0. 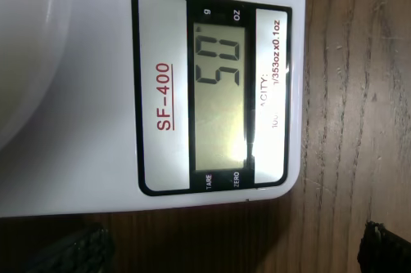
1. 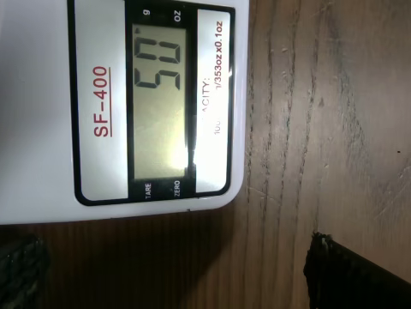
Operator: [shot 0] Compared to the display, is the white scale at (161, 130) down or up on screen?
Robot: down
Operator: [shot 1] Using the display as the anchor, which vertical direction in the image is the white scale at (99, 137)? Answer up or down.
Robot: down
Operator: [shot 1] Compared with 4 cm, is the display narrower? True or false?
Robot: true
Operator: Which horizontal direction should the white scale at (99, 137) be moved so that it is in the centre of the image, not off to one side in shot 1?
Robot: right
